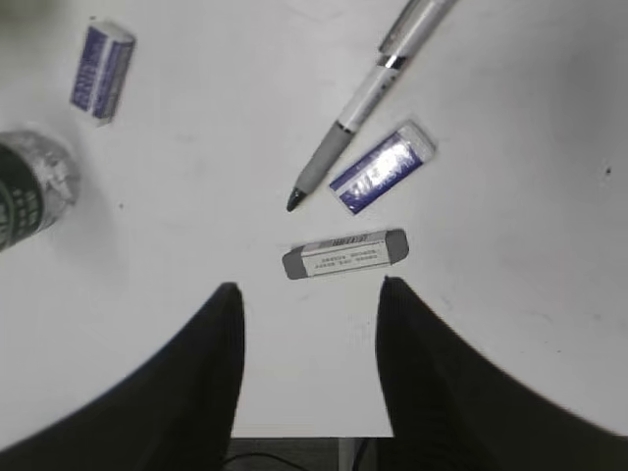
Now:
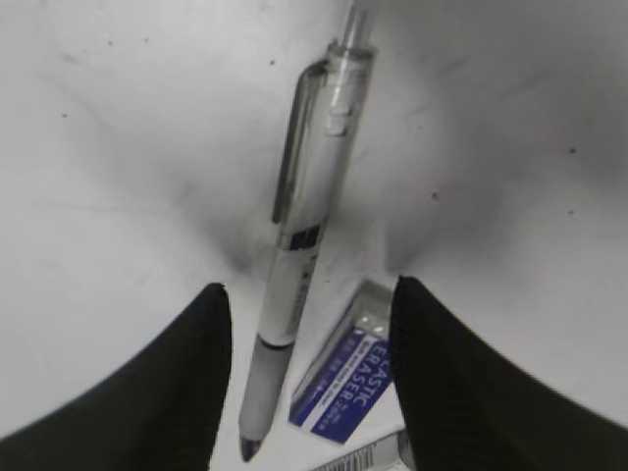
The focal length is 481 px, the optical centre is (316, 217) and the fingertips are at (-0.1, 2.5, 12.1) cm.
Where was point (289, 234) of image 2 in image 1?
[386, 56]
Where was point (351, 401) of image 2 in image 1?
[373, 184]
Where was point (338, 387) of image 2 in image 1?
[369, 169]
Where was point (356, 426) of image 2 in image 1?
[369, 203]
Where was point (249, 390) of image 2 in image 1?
[316, 155]
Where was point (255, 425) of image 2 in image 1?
[308, 181]
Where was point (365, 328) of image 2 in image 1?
[401, 135]
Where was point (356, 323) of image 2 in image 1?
[398, 130]
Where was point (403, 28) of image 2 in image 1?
out of view
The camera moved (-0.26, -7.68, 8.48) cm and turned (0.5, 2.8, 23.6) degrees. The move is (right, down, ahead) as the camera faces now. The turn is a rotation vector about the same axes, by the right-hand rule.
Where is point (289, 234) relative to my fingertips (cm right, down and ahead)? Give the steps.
In image 1: (386, 56)
Lens distortion: small
Corrected for the turn = (386, 56) rotated by (-0.5, -2.8, -23.6) degrees = (294, 51)
Disparity in y = 51 − 234 = -183 px
Pixels from centre = 51 − 217 = -166 px
Depth = (focal length × move down − pixels from centre × move ahead) / disparity = (481 × (-7.68) − (-166) × 8.48) / (-183) = (-3694.08 − (-1407.68)) / (-183) = -2286.4 / (-183) = 12.5 cm
Right of the camera = (x − centre x) × depth / focal length = (289 − 316) × 12.5 / 481 = -0.7 cm
Down from the camera = (y − centre y) × depth / focal length = (234 − 217) × 12.5 / 481 = 0.4 cm
Offset = (right, down, depth) − fingertips = (-0.7, 0.4, 12.5) − (-0.1, 2.5, 12.1) = (-0.6, -2.1, 0.4) cm
Between the fingers? maybe
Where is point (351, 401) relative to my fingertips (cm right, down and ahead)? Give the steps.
In image 1: (373, 184)
Lens distortion: small
Corrected for the turn = (373, 184) rotated by (-0.5, -2.8, -23.6) degrees = (333, 173)
Disparity in y = 173 − 401 = -228 px
Pixels from centre = 173 − 217 = -44 px
Depth = (focal length × move down − pixels from centre × move ahead) / disparity = (481 × (-7.68) − (-44) × 8.48) / (-228) = (-3694.08 − (-373.12)) / (-228) = -3320.96 / (-228) = 14.6 cm
Right of the camera = (x − centre x) × depth / focal length = (351 − 316) × 14.6 / 481 = 1.1 cm
Down from the camera = (y − centre y) × depth / focal length = (401 − 217) × 14.6 / 481 = 5.6 cm
Offset = (right, down, depth) − fingertips = (1.1, 5.6, 14.6) − (-0.1, 2.5, 12.1) = (1.2, 3.1, 2.5) cm
Between the fingers? no
